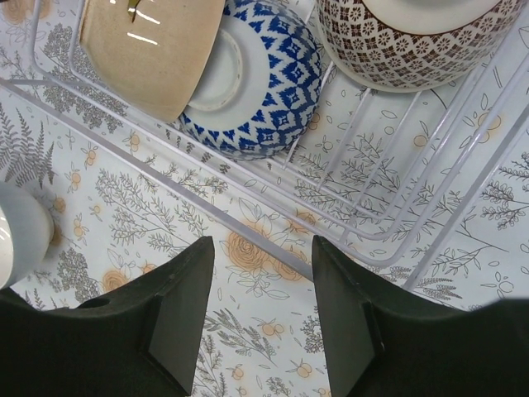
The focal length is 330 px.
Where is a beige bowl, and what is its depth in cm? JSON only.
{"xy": [395, 45], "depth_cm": 16.2}
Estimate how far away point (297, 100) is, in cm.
20.8
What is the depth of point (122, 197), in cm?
33.3
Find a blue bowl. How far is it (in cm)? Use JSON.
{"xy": [265, 113], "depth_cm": 20.3}
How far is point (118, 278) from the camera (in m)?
0.35
